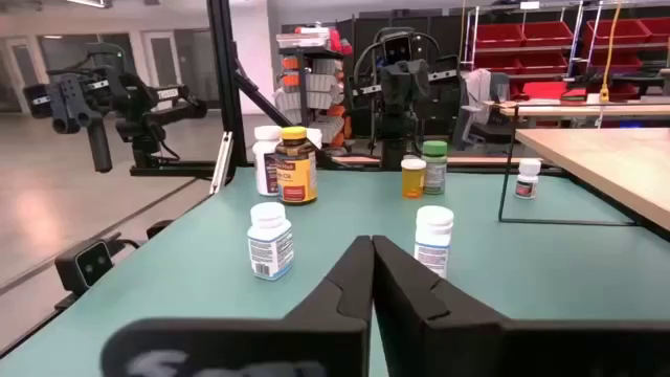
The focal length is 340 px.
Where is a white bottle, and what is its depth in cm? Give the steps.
Location: (270, 231)
Edge pixels: (267, 202), (273, 279)
Span in the image = √((273 − 267)² + (279 − 202)²) = 77 px
Physical span ≈ 9.0 cm
Depth = focal length × physical span / span in the image = 340 × 9.0 / 77 = 39.7 cm
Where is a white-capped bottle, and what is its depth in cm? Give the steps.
Location: (266, 132)
Edge pixels: (264, 195), (267, 126)
Span in the image = √((267 − 264)² + (195 − 126)²) = 69 px
Physical span ≈ 13.2 cm
Depth = focal length × physical span / span in the image = 340 × 13.2 / 69 = 65.0 cm
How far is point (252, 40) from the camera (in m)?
4.41
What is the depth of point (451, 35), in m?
3.65
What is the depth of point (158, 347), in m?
0.04
